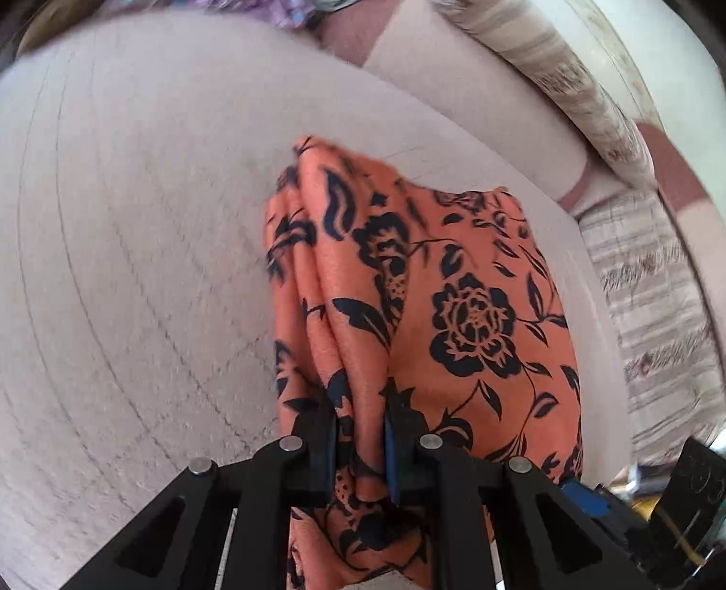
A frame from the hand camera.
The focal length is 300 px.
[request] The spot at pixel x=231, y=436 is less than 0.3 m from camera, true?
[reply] Yes.
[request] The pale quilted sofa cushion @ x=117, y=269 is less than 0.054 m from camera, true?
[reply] No.
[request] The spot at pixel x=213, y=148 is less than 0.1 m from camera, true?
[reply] No.
